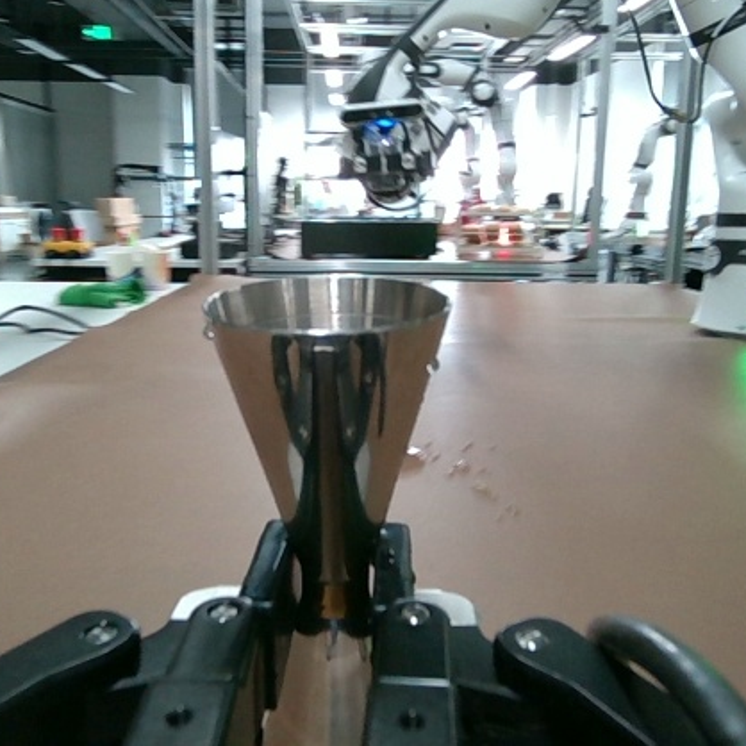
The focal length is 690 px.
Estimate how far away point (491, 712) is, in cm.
10.6
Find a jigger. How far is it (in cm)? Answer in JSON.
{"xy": [327, 357], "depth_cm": 11.2}
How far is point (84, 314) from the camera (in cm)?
124.3
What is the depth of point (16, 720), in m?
0.10
